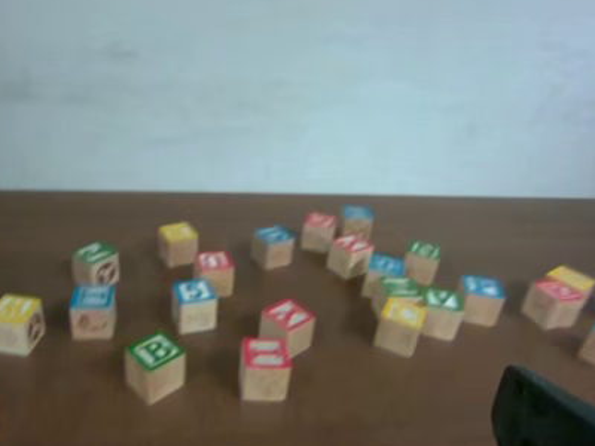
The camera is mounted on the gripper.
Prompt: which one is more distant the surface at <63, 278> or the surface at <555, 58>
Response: The surface at <555, 58> is the more distant one.

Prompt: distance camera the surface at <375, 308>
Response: Around 44.5 centimeters.

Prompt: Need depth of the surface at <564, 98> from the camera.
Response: It's about 68.8 centimeters away.

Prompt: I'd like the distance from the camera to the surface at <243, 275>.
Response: 46.9 centimeters or so.

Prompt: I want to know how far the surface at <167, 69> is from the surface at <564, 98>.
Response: Around 51.5 centimeters.

